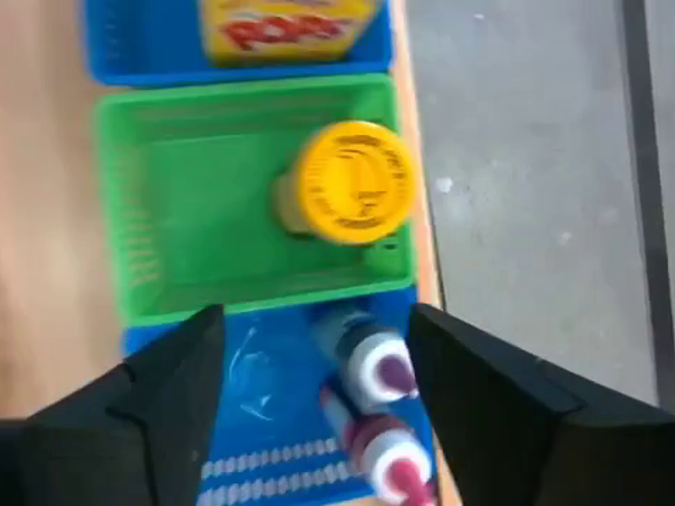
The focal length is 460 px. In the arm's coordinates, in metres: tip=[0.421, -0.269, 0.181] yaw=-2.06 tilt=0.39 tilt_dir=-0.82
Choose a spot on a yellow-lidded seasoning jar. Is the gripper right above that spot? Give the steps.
Yellow-lidded seasoning jar: pixel (346, 189)
Going straight down, the gripper lands at: (270, 289)
Offset right in the picture ≈ 0.023 m
Offset up in the picture ≈ 0.044 m
Picture right, in the arm's axes = (cos(yaw), sin(yaw)) = (cos(-2.06), sin(-2.06)) = (-0.470, -0.883)
Picture up, in the arm's axes = (-sin(yaw), cos(yaw)) = (0.883, -0.470)
Move = offset right · picture right + offset up · picture up = 0.023 · (-0.470, -0.883) + 0.044 · (0.883, -0.470) = (0.028, -0.041) m
Goal = tip + move = (0.421, -0.269) + (0.028, -0.041) = (0.449, -0.310) m
Distance to move = √(0.028² + (-0.041)²) = 0.050 m
Lined up (within 0.02 m)? 0.050 ≥ 0.02, so no
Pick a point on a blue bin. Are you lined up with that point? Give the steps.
Blue bin: pixel (142, 33)
Going straight down, the gripper lands at: (270, 289)
Offset right in the picture ≈ -0.073 m
Offset up in the picture ≈ 0.149 m
Picture right, in the arm's axes = (cos(yaw), sin(yaw)) = (cos(-2.06), sin(-2.06)) = (-0.470, -0.883)
Picture up, in the arm's axes = (-sin(yaw), cos(yaw)) = (0.883, -0.470)
Move = offset right · picture right + offset up · picture up = -0.073 · (-0.470, -0.883) + 0.149 · (0.883, -0.470) = (0.166, -0.006) m
Goal = tip + move = (0.421, -0.269) + (0.166, -0.006) = (0.587, -0.275) m
Distance to move = √(0.166² + (-0.006)²) = 0.166 m
Lined up (within 0.02 m)? 0.166 ≥ 0.02, so no
